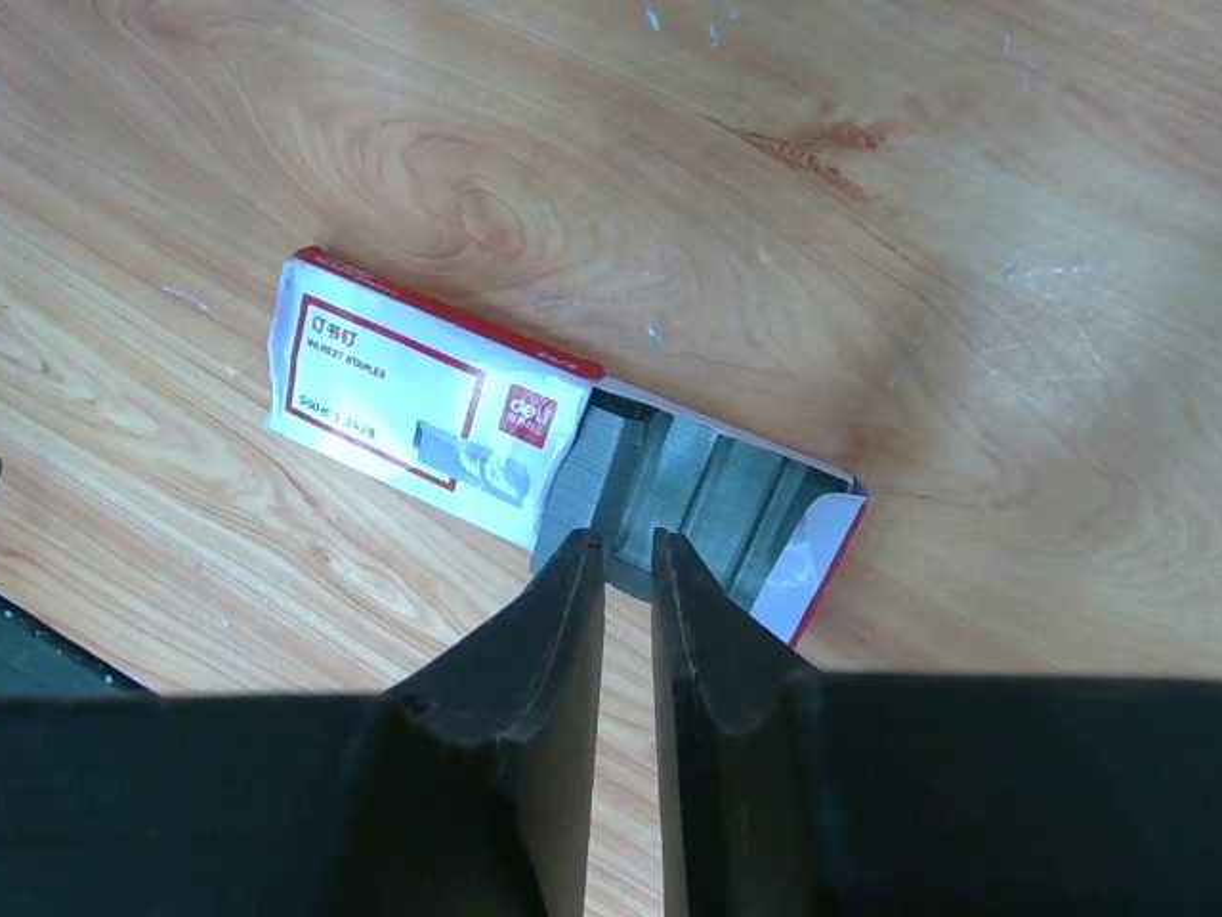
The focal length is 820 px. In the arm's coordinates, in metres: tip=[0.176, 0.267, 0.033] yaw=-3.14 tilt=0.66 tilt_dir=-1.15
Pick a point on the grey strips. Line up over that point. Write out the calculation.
Grey strips: pixel (684, 488)
Spot straight below the gripper: (629, 513)
Gap right in the picture ≈ 0.013 m
Gap up in the picture ≈ 0.008 m
Picture right, in the arm's axes = (cos(yaw), sin(yaw)) = (cos(-3.14), sin(-3.14)) = (-1.000, -0.002)
Picture up, in the arm's axes = (-sin(yaw), cos(yaw)) = (0.002, -1.000)
Move = gap right · picture right + gap up · picture up = 0.013 · (-1.000, -0.002) + 0.008 · (0.002, -1.000) = (-0.013, -0.008) m
Goal = tip + move = (0.176, 0.267) + (-0.013, -0.008) = (0.163, 0.259) m
Length of the move = √((-0.013)² + (-0.008)²) = 0.015 m
Lined up before moving (within 0.02 m)? 0.015 < 0.02, so yes
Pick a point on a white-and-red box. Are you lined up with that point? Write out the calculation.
White-and-red box: pixel (419, 402)
Spot straight below the gripper: (629, 513)
Gap right in the picture ≈ -0.039 m
Gap up in the picture ≈ 0.023 m
Picture right, in the arm's axes = (cos(yaw), sin(yaw)) = (cos(-3.14), sin(-3.14)) = (-1.000, -0.002)
Picture up, in the arm's axes = (-sin(yaw), cos(yaw)) = (0.002, -1.000)
Move = gap right · picture right + gap up · picture up = -0.039 · (-1.000, -0.002) + 0.023 · (0.002, -1.000) = (0.039, -0.023) m
Goal = tip + move = (0.176, 0.267) + (0.039, -0.023) = (0.215, 0.244) m
Length of the move = √(0.039² + (-0.023)²) = 0.045 m
Lined up (within 0.02 m)? 0.045 ≥ 0.02, so no
